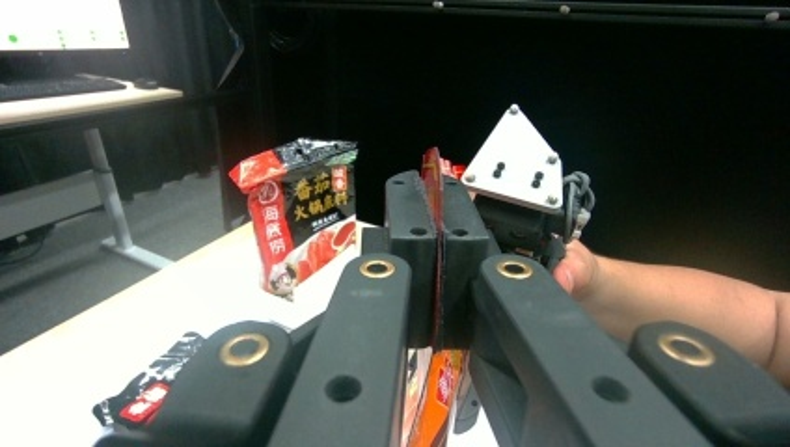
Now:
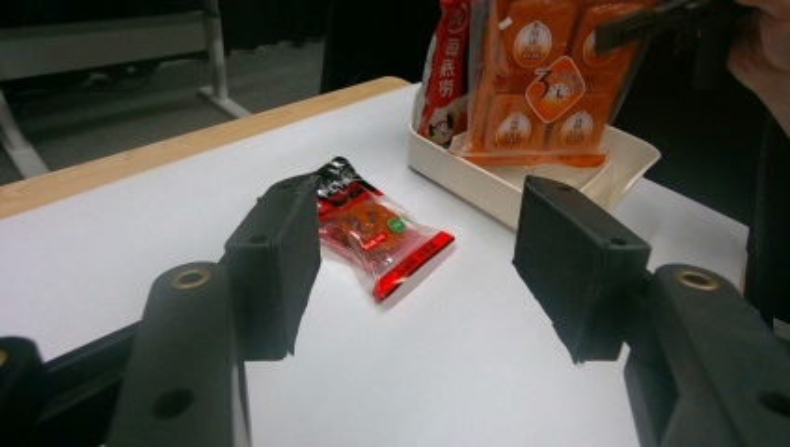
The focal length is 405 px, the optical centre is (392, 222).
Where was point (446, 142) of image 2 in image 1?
[289, 292]
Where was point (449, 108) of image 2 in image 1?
[287, 261]
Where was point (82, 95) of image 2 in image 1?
out of view
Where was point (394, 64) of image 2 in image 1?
hidden
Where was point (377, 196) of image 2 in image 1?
hidden
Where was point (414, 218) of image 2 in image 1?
hidden
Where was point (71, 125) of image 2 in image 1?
out of view
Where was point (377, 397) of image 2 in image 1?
out of view
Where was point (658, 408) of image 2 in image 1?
on the gripper
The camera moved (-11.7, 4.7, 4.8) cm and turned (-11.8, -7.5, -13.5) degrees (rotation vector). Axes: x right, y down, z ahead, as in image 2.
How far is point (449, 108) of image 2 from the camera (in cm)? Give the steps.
In image 1: (287, 261)
Lens distortion: small
With the camera's turn undone = (287, 261) rotated by (11.8, 7.5, 13.5) degrees = (345, 159)
Disparity in x = 345 - 449 = -104 px
Pixels from centre = 345 - 392 = -47 px
Depth = (focal length * move right - pixels from centre * move ahead) / disparity = (405 * (-11.7) - (-47) * 4.8) / (-104) = (-4738.5 - (-225.6)) / (-104) = -4512.9 / (-104) = 43.4 cm
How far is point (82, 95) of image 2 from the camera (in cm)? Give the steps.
In image 1: out of view, so can't triangulate
Estimated depth: about 174.9 cm
